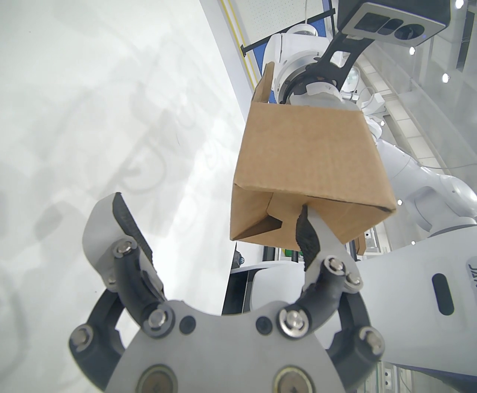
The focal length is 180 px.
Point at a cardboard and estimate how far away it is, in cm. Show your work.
Position in the image: (317, 157)
Edge pixels: (240, 149), (385, 173)
Apparent size = √((385 - 240)² + (173 - 149)²) = 147 px
Actual size ≈ 7.7 cm
Depth = focal length · actual size / apparent size = 180 · 7.7 / 147 = 9.4 cm
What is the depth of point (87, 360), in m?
0.053
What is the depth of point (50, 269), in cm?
14.1
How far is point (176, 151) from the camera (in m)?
0.297
